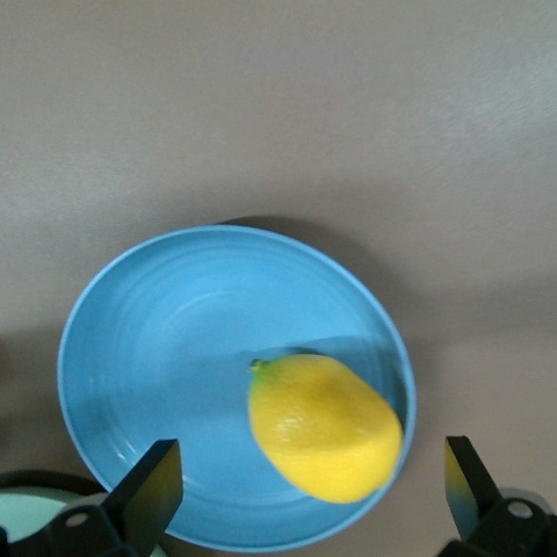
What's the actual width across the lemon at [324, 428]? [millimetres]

59 mm

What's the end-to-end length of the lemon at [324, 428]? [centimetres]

8.7 cm

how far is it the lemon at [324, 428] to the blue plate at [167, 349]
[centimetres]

11.1 cm

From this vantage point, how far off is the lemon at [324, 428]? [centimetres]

20.5 cm

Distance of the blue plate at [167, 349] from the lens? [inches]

10.2 in

